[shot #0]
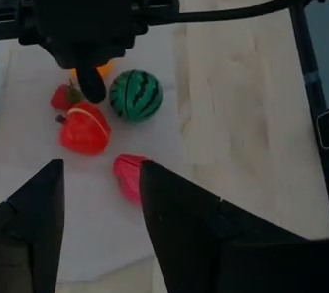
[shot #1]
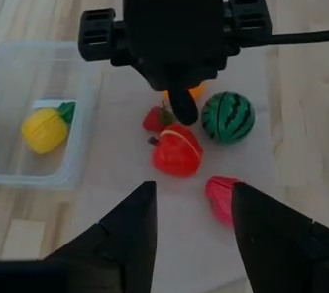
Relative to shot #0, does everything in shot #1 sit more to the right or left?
right
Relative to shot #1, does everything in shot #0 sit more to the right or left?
left
